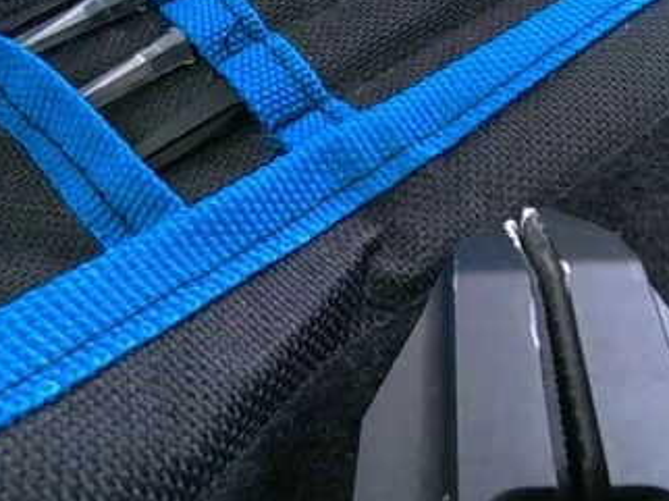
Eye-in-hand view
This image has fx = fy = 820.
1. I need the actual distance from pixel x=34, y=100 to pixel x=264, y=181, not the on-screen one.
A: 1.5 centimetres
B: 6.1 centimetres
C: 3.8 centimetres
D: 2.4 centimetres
C: 3.8 centimetres
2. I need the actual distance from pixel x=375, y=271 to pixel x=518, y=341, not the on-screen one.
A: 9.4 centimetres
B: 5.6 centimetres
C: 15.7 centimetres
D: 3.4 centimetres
D: 3.4 centimetres
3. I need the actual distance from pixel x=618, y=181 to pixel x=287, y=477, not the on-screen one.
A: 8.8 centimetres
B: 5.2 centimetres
B: 5.2 centimetres
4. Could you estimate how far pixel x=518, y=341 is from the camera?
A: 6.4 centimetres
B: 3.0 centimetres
A: 6.4 centimetres
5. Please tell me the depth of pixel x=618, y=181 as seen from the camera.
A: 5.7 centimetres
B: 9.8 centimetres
B: 9.8 centimetres
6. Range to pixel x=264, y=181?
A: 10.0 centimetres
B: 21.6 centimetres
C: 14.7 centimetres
A: 10.0 centimetres
